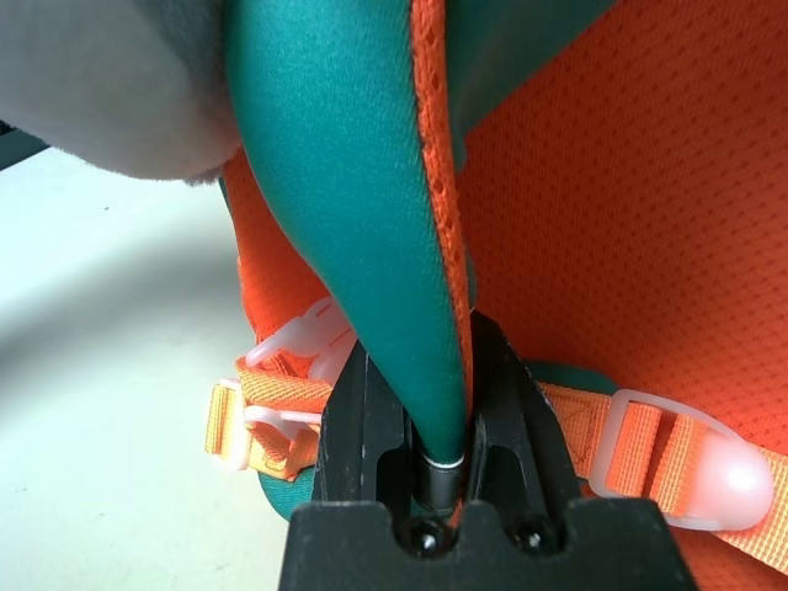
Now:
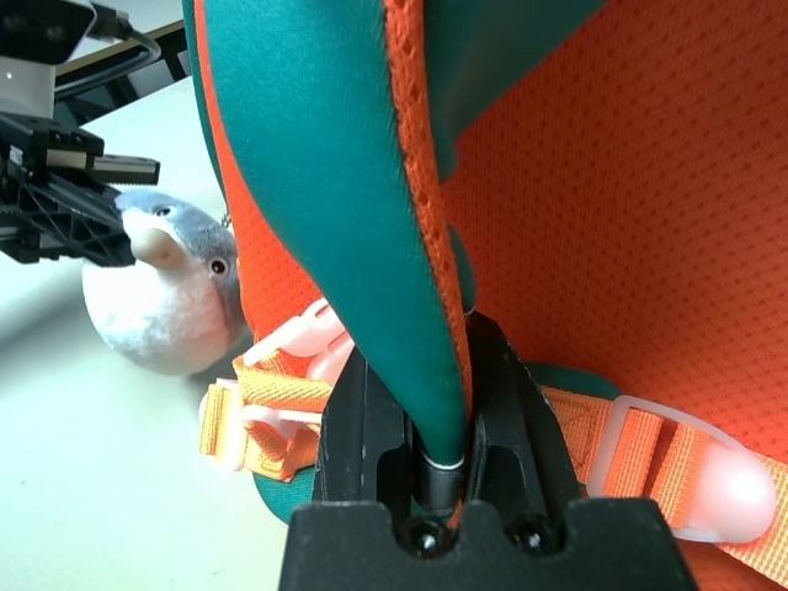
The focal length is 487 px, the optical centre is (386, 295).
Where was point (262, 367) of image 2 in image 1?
[264, 368]
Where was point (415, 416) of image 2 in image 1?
[416, 415]
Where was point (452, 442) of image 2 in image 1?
[452, 440]
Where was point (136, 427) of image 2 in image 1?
[136, 432]
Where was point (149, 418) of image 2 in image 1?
[149, 422]
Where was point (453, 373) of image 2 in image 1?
[455, 371]
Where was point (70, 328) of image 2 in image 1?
[68, 333]
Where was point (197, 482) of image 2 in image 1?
[199, 484]
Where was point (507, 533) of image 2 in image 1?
on the gripper
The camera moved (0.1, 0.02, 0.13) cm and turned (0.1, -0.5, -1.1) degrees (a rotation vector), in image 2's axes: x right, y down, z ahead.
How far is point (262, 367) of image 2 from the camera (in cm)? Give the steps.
In image 1: (264, 368)
Lens distortion: small
Corrected for the turn = (264, 368) rotated by (-0.1, 0.5, 1.1) degrees = (267, 366)
Shift in x = 267 - 262 = 5 px, too small to triangulate
Depth by eye ≈ 13.3 cm
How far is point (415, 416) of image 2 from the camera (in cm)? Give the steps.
In image 1: (416, 415)
Lens distortion: small
Corrected for the turn = (416, 415) rotated by (-0.1, 0.5, 1.1) degrees = (418, 417)
Shift in x = 418 - 415 = 3 px, too small to triangulate
Depth by eye ≈ 8.3 cm
